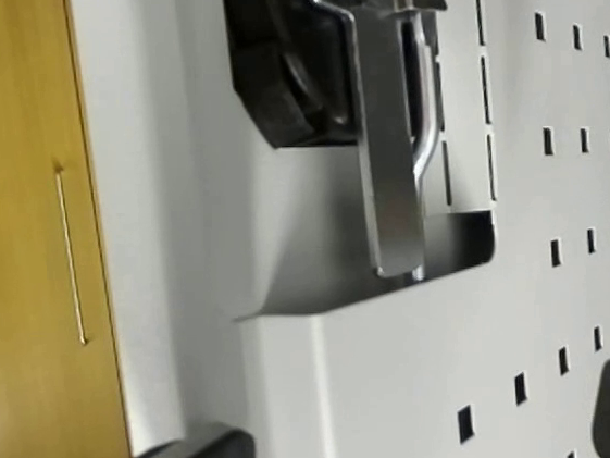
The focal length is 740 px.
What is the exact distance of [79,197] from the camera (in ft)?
9.304

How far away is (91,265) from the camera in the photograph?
9.332 feet

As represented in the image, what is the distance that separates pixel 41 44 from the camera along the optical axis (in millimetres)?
2828

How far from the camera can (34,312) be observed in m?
2.865

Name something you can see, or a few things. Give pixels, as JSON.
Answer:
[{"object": "latch", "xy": [387, 139]}]

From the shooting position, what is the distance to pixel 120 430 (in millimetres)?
2879

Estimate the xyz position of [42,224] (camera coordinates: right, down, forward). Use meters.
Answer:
(-1.026, -0.018, 2.850)

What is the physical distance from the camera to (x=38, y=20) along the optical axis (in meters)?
2.824

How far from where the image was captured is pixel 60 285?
2856 millimetres

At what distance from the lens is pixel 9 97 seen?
111.79 inches
